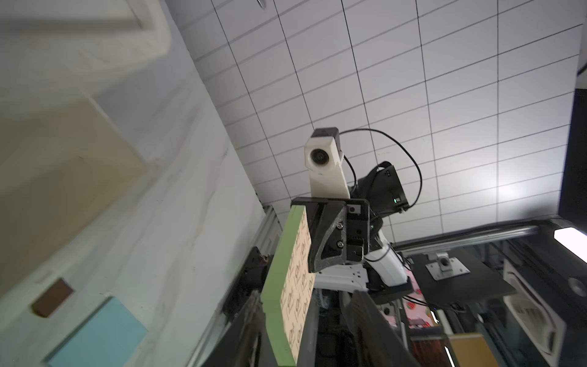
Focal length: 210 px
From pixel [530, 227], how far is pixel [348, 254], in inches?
32.6
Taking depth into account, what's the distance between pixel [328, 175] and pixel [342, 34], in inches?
19.7
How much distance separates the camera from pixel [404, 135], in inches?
25.0
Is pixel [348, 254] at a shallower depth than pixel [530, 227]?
Yes
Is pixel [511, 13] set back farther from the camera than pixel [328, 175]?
Yes
